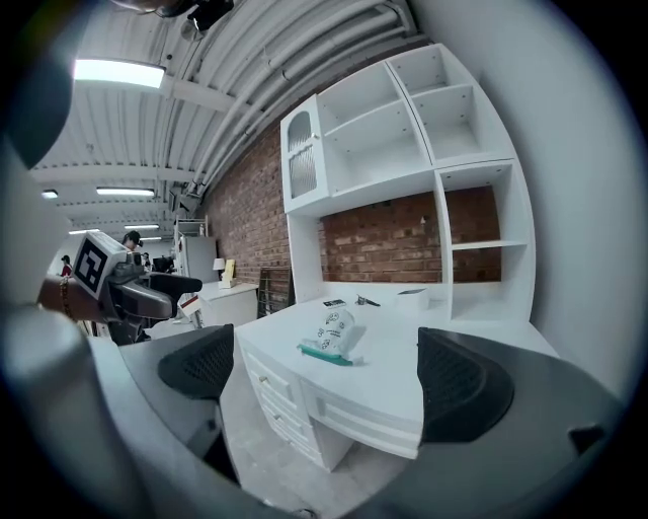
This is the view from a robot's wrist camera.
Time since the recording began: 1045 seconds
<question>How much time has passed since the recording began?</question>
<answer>1045 seconds have passed since the recording began.</answer>
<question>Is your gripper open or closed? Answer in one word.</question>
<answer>Open</answer>
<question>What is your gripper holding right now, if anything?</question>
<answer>nothing</answer>
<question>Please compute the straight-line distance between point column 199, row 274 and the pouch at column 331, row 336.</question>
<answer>It comes to 106.0 in.</answer>
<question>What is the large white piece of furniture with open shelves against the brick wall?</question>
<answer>a desk with a hutch</answer>
